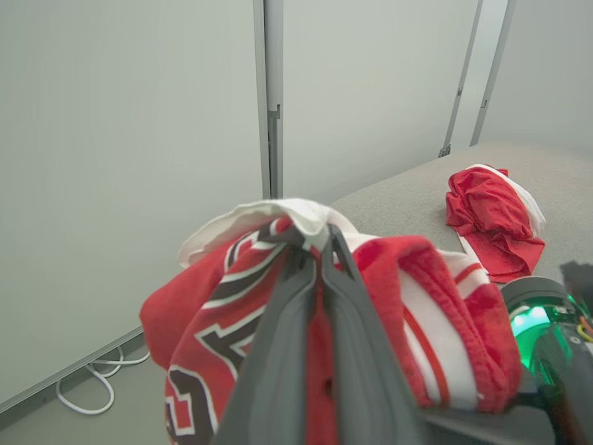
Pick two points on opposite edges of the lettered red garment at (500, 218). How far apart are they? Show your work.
Actual size ≈ 12.1 cm
Edges: (462, 245), (531, 197)
Size in pixels = √((531 - 462)² + (245 - 197)²) = 84 px
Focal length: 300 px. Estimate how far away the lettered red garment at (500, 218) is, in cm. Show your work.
Distance from the camera = focal length · actual size / size in pixels = 300 · 12.1 / 84 = 43.2 cm
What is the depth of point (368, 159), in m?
1.086
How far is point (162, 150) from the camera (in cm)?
55.7
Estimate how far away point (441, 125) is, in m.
1.431
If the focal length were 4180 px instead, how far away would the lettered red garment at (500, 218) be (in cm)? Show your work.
Distance from the camera = focal length · actual size / size in pixels = 4180 · 12.1 / 84 = 602.1 cm
